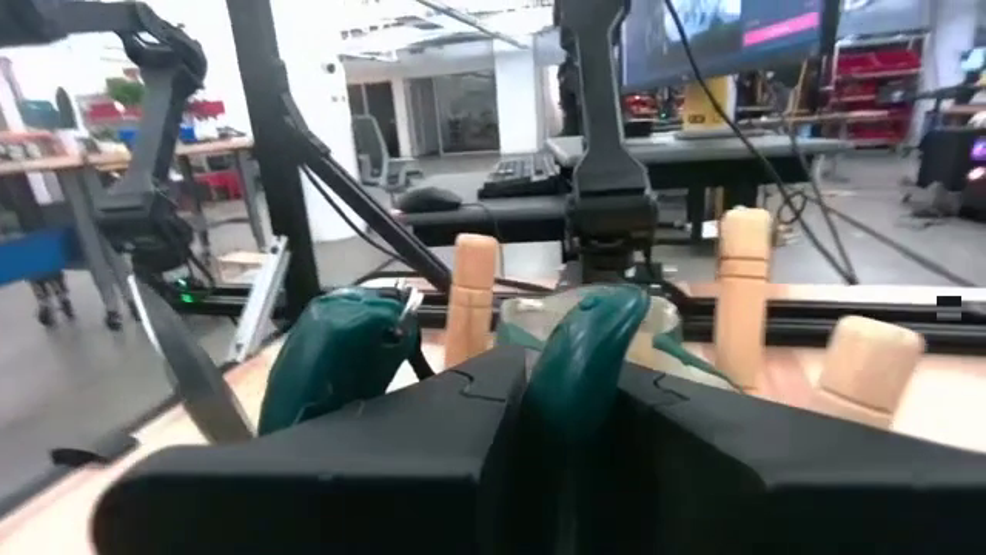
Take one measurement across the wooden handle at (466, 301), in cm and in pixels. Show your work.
True size ~ 1.6 cm
Endpoints: (450, 300), (490, 304)
Apparent size = sqrt((490 - 450)**2 + (304 - 300)**2) = 40 px
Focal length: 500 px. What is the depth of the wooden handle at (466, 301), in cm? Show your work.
Depth = focal length * true size / apparent size = 500 * 1.6 / 40 = 20.0 cm
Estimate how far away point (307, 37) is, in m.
3.696
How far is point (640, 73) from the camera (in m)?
1.128
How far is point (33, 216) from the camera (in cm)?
269.8
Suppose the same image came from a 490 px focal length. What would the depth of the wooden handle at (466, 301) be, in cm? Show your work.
Depth = focal length * true size / apparent size = 490 * 1.6 / 40 = 19.6 cm
